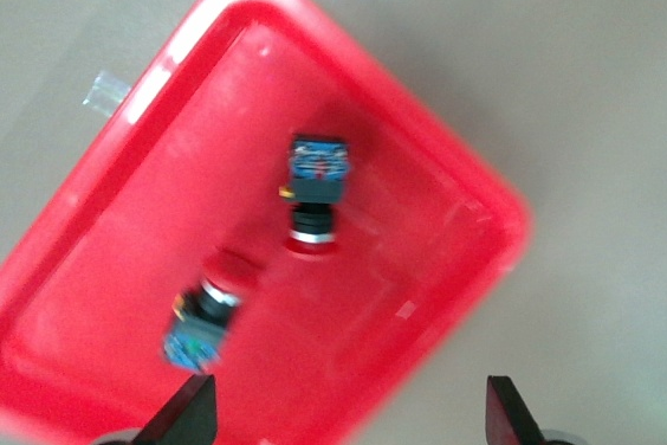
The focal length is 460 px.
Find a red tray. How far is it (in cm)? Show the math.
Pixel: (237, 114)
Opposite edges: (85, 153), (371, 413)
Size in pixels = √((371 - 85)² + (413 - 153)²) = 387 px
True size ≈ 26.4 cm
Depth = focal length × true size / size in pixels = 460 × 26.4 / 387 = 31.4 cm
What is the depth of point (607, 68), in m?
0.33
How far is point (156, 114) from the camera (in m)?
0.26
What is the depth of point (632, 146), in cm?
35.7
